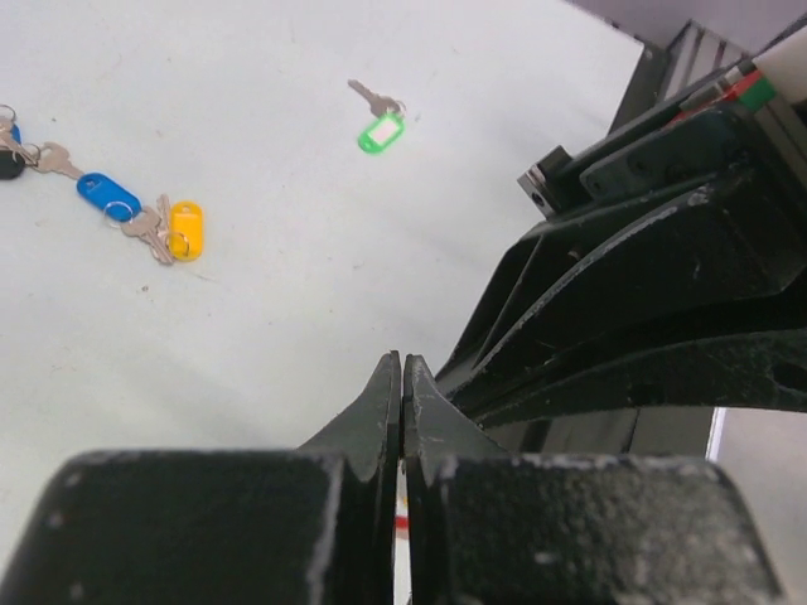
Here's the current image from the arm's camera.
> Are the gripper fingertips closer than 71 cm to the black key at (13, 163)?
Yes
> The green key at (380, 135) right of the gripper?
No
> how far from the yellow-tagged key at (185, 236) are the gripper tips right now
Approximately 25.6 cm
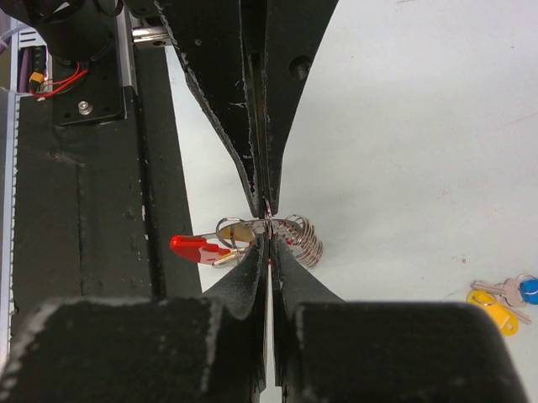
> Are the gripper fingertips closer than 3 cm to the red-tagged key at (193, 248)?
No
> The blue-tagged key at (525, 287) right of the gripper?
Yes
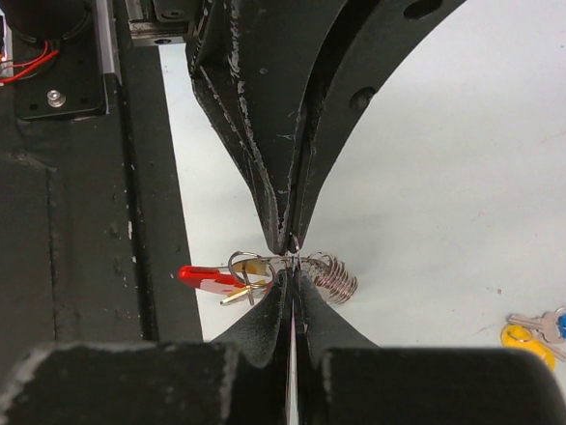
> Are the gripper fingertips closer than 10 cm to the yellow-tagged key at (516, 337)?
No
